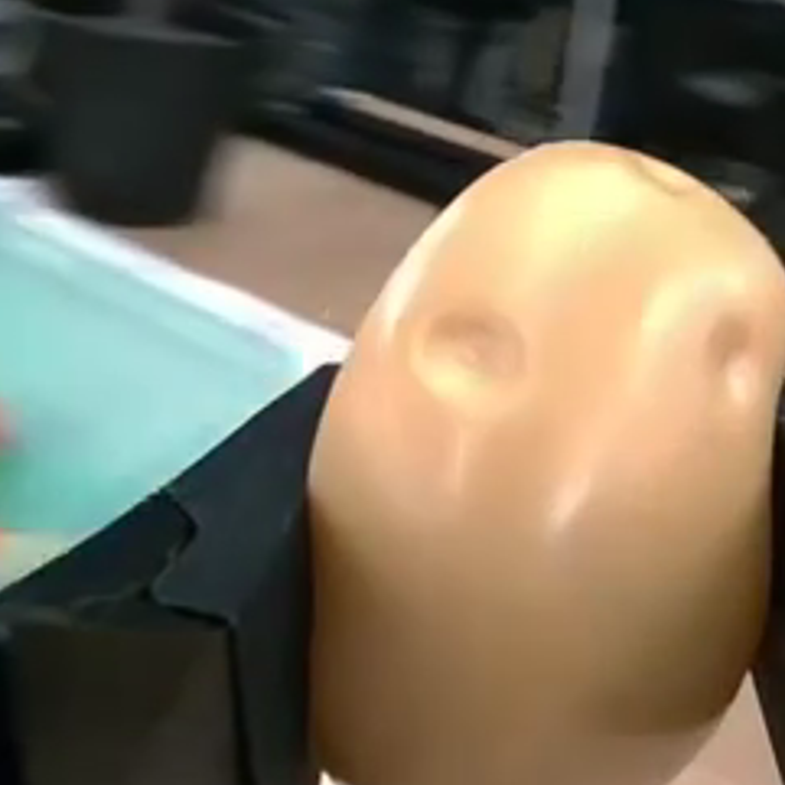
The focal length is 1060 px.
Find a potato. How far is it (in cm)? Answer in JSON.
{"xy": [552, 470], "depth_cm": 7.8}
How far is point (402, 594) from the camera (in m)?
0.078
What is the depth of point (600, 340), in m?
0.081
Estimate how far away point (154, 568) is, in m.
0.066
